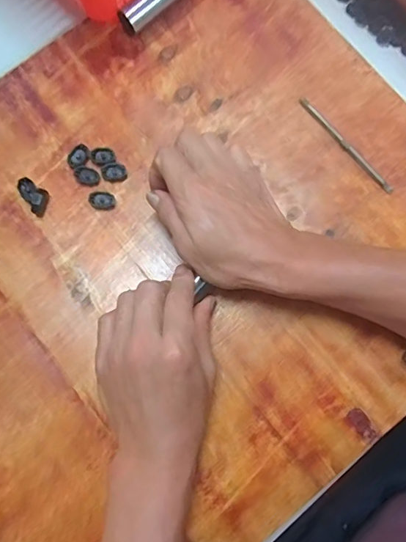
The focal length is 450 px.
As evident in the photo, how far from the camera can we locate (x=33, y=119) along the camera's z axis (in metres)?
0.413

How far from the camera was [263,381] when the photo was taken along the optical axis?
36.5cm

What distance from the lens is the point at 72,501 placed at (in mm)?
348

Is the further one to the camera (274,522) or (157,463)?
(274,522)

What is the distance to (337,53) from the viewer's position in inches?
16.58

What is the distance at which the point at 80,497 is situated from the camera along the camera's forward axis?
0.348 metres

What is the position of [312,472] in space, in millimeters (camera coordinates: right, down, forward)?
(87, 161, 350)

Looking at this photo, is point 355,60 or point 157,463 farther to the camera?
point 355,60

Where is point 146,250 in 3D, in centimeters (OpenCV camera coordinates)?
(-4.9, -1.8, 38.9)

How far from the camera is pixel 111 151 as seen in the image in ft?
1.313

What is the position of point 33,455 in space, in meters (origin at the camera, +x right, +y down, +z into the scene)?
(-0.135, 0.147, 0.352)

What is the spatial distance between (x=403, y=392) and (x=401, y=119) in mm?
243

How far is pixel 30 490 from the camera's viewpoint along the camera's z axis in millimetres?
348

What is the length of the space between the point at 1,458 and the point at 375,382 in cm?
30.9

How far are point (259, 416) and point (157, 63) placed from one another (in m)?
0.329

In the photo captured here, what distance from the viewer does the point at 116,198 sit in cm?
39.8

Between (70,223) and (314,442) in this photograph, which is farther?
(70,223)

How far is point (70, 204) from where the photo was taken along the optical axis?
1.299 feet

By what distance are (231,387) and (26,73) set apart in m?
0.340

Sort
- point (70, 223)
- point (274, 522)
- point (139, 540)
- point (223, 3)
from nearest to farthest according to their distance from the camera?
point (139, 540) → point (274, 522) → point (70, 223) → point (223, 3)

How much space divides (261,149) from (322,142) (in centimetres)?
5.4

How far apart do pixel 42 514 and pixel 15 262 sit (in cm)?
20.5

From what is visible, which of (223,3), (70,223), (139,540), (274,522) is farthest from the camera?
(223,3)
